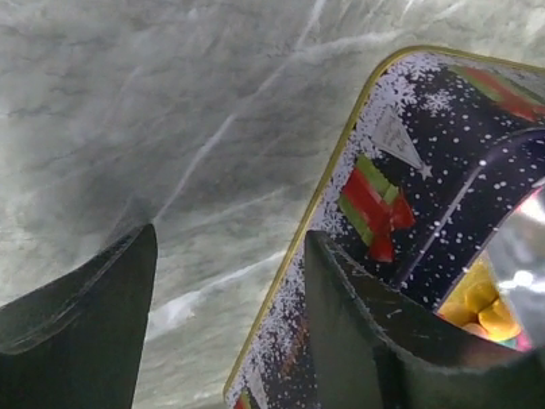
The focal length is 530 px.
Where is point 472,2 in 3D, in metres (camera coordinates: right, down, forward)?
(0.053, -0.054, 0.140)

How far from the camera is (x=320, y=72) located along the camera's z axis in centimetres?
13.6

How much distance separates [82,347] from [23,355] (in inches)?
0.90

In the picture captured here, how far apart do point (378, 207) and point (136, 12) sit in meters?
0.08

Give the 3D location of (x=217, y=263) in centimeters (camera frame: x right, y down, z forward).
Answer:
(-1.8, 1.9, 17.0)

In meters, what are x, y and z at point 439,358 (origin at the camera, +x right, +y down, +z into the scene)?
(0.020, 0.019, 0.066)

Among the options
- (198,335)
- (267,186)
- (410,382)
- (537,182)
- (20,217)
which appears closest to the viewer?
(410,382)

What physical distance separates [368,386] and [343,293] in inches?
1.18

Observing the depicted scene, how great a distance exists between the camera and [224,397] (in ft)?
0.75

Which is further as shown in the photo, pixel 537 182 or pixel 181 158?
pixel 181 158

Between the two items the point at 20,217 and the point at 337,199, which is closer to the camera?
the point at 20,217

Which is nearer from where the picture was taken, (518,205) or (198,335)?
(518,205)

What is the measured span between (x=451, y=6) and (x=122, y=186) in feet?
0.32

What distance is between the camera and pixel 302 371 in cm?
17.4

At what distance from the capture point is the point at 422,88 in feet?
0.43

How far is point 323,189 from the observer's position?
0.17 meters

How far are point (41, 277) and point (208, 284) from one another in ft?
0.17

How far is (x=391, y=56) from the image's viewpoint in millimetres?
142

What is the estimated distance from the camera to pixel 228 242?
0.17 m

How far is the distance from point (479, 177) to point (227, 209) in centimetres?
7.2

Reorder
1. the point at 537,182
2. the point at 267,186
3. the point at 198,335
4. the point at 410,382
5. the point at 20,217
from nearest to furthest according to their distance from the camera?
1. the point at 410,382
2. the point at 537,182
3. the point at 20,217
4. the point at 267,186
5. the point at 198,335

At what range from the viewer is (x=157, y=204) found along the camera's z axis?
0.14m

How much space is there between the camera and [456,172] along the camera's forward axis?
118 millimetres
